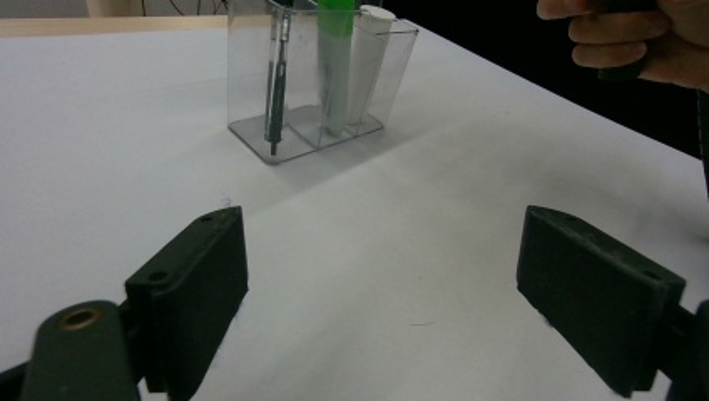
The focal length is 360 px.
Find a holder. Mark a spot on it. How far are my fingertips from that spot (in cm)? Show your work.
Where the fingertips would meet: at (385, 224), depth ≈ 11.4 cm
Holder: at (318, 59), depth ≈ 21.6 cm
Ahead = object depth - fingertip depth = 21.6 - 11.4 = 10.2 cm
Right of the fingertips ≈ -3.1 cm
Down from the fingertips ≈ -9.2 cm
Total distance = √(ahead² + right² + down²) = √(10.2² + (-3.1)² + (-9.2)²) = 14.1 cm
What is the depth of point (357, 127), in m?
0.292
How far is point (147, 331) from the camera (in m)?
0.065
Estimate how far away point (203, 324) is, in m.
0.073
